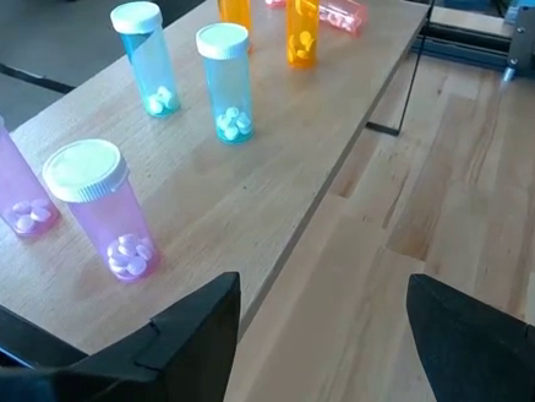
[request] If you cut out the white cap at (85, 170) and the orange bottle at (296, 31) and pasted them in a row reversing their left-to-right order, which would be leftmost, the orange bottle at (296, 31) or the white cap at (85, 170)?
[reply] The orange bottle.
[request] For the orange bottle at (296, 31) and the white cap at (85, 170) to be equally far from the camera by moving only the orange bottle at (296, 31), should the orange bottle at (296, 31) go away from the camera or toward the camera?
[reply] Toward the camera.
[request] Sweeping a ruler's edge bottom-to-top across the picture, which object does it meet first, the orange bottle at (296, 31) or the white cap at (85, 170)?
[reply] The white cap.
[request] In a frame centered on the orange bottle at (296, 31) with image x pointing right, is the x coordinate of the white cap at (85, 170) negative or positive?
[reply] Negative.
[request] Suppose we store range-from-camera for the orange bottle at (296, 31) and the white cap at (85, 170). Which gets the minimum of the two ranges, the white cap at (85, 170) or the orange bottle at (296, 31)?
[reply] The white cap.
